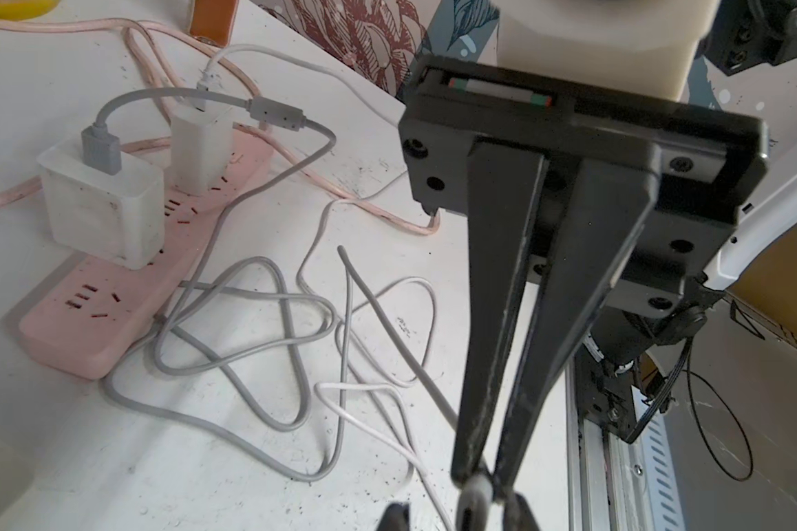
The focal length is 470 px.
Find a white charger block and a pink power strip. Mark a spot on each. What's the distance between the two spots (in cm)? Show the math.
White charger block: at (106, 209), depth ≈ 25.9 cm
Pink power strip: at (92, 315), depth ≈ 26.1 cm
Offset in the image plane ≈ 5.6 cm
Depth offset = 26.1 - 25.9 = 0.2 cm
Straight-line distance = √(offset in the image plane² + depth offset²) = √(5.6² + 0.2²) = 5.6 cm
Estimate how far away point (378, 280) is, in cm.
42.9
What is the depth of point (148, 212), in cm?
27.1
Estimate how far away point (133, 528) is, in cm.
23.5
